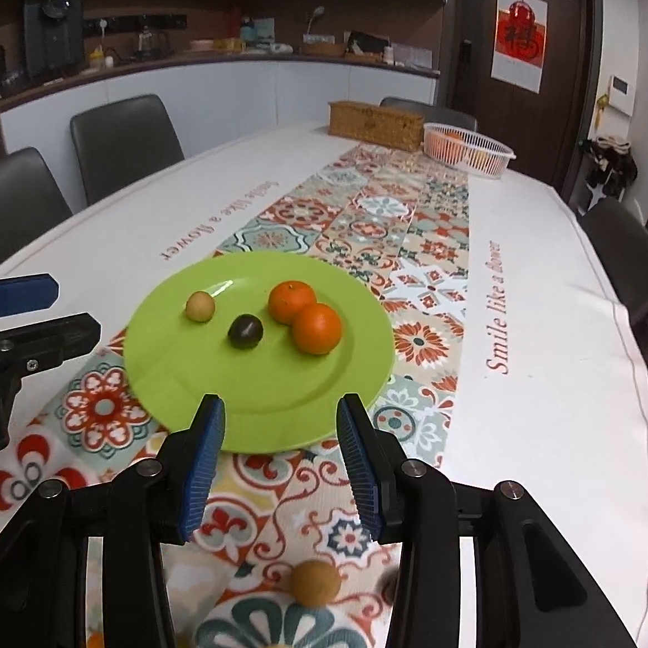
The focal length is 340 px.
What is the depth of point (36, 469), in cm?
18.8
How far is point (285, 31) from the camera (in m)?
1.688
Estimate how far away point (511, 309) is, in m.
0.331
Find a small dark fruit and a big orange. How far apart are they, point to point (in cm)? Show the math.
Small dark fruit: at (246, 330), depth ≈ 27.0 cm
Big orange: at (317, 330), depth ≈ 25.7 cm
Gap across the image ≈ 5.5 cm
Depth gap = 27.0 - 25.7 = 1.3 cm
Total distance = √(gap across the image² + depth gap²) = √(5.5² + 1.3²) = 5.7 cm
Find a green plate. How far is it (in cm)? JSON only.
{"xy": [280, 393], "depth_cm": 24.8}
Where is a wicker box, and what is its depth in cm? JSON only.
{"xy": [373, 124], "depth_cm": 80.8}
